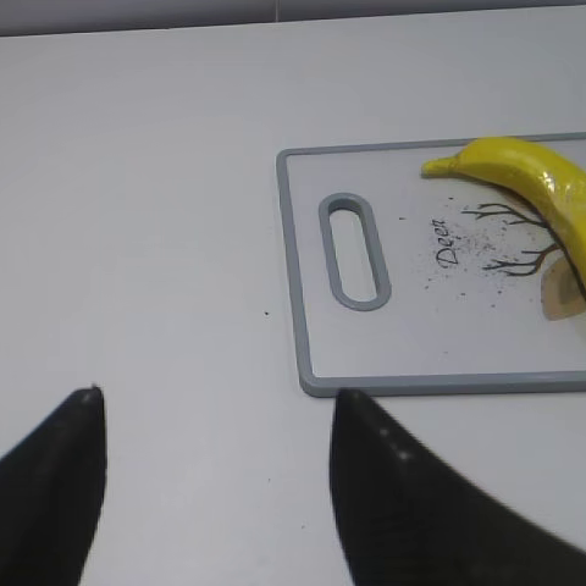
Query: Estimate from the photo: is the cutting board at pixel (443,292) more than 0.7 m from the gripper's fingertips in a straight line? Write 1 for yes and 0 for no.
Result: 0
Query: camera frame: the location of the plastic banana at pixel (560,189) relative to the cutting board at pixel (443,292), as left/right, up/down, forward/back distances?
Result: 0.086 m right; 0.071 m up; 0.012 m forward.
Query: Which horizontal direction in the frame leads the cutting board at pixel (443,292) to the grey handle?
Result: Left.
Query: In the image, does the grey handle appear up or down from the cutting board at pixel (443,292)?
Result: Up.
